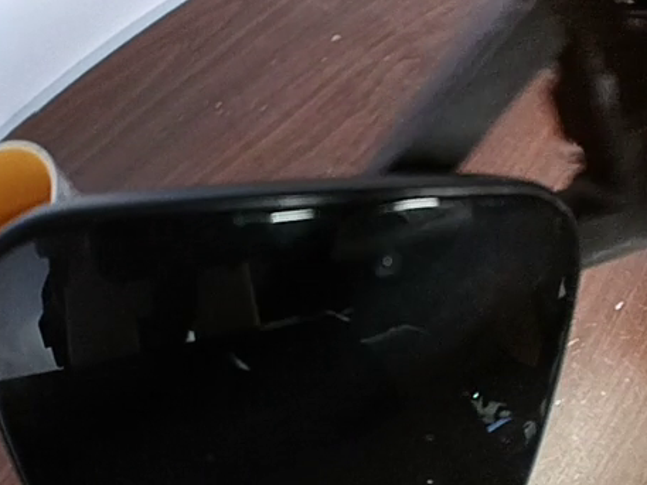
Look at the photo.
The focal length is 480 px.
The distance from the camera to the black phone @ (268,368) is 5.1 cm.
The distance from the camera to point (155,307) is 4.5 cm.
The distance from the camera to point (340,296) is 5.0 cm.
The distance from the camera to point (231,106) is 40.2 cm.
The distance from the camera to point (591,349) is 33.5 cm.
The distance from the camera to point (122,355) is 4.5 cm.
